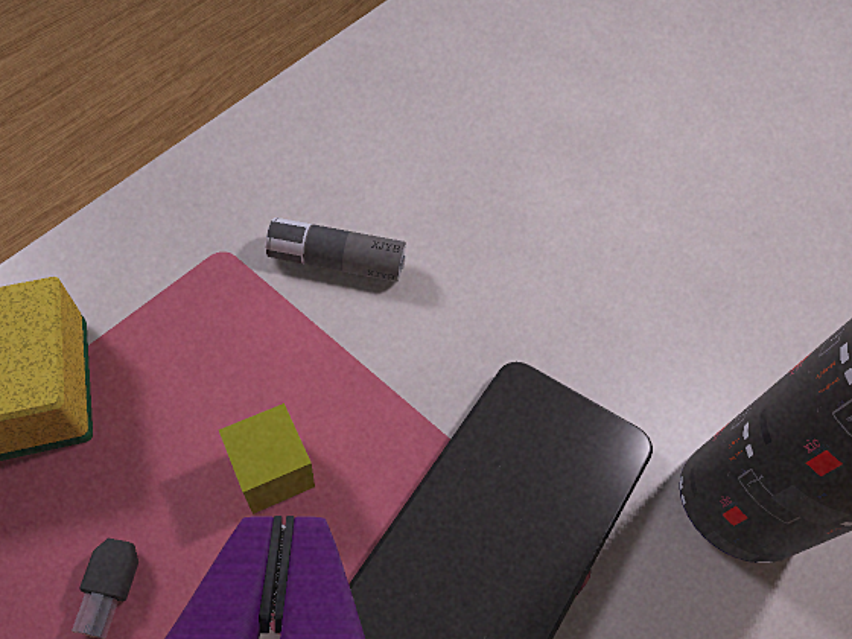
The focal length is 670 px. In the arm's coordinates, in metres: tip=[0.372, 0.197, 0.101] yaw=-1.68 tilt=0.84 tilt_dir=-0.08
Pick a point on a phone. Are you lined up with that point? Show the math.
Phone: at (495, 546)
Spot straight below the gripper: (316, 621)
Offset right in the picture ≈ 0.073 m
Offset up in the picture ≈ 0.026 m
Picture right, in the arm's axes = (cos(yaw), sin(yaw)) = (cos(-1.68), sin(-1.68)) = (-0.109, -0.994)
Picture up, in the arm's axes = (-sin(yaw), cos(yaw)) = (0.994, -0.109)
Move = offset right * picture right + offset up * picture up = 0.073 * (-0.109, -0.994) + 0.026 * (0.994, -0.109) = (0.018, -0.075) m
Goal = tip + move = (0.372, 0.197) + (0.018, -0.075) = (0.390, 0.122) m
Distance to move = sqrt(0.018^2 + (-0.075)^2) = 0.077 m
Lined up (within 0.02 m)? 0.077 >= 0.02, so no
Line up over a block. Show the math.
Block: at (268, 458)
Spot straight below the gripper: (316, 621)
Offset right in the picture ≈ -0.019 m
Offset up in the picture ≈ 0.057 m
Picture right, in the arm's axes = (cos(yaw), sin(yaw)) = (cos(-1.68), sin(-1.68)) = (-0.109, -0.994)
Picture up, in the arm's axes = (-sin(yaw), cos(yaw)) = (0.994, -0.109)
Move = offset right * picture right + offset up * picture up = -0.019 * (-0.109, -0.994) + 0.057 * (0.994, -0.109) = (0.059, 0.013) m
Goal = tip + move = (0.372, 0.197) + (0.059, 0.013) = (0.431, 0.210) m
Distance to move = sqrt(0.059^2 + 0.013^2) = 0.060 m
Already lined up (within 0.02 m)? 0.060 >= 0.02, so no
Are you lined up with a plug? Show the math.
Plug: at (105, 586)
Spot straight below the gripper: (316, 621)
Offset right in the picture ≈ -0.083 m
Offset up in the picture ≈ 0.011 m
Picture right, in the arm's axes = (cos(yaw), sin(yaw)) = (cos(-1.68), sin(-1.68)) = (-0.109, -0.994)
Picture up, in the arm's axes = (-sin(yaw), cos(yaw)) = (0.994, -0.109)
Move = offset right * picture right + offset up * picture up = -0.083 * (-0.109, -0.994) + 0.011 * (0.994, -0.109) = (0.020, 0.081) m
Goal = tip + move = (0.372, 0.197) + (0.020, 0.081) = (0.392, 0.278) m
Distance to move = sqrt(0.020^2 + 0.081^2) = 0.083 m
Lined up (within 0.02 m)? 0.083 >= 0.02, so no
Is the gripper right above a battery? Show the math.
Battery: at (335, 248)
Spot straight below the gripper: (316, 621)
Offset right in the picture ≈ 0.007 m
Offset up in the picture ≈ 0.174 m
Picture right, in the arm's axes = (cos(yaw), sin(yaw)) = (cos(-1.68), sin(-1.68)) = (-0.109, -0.994)
Picture up, in the arm's axes = (-sin(yaw), cos(yaw)) = (0.994, -0.109)
Move = offset right * picture right + offset up * picture up = 0.007 * (-0.109, -0.994) + 0.174 * (0.994, -0.109) = (0.172, -0.026) m
Goal = tip + move = (0.372, 0.197) + (0.172, -0.026) = (0.544, 0.171) m
Distance to move = sqrt(0.172^2 + (-0.026)^2) = 0.174 m
Lined up (within 0.02 m)? 0.174 >= 0.02, so no
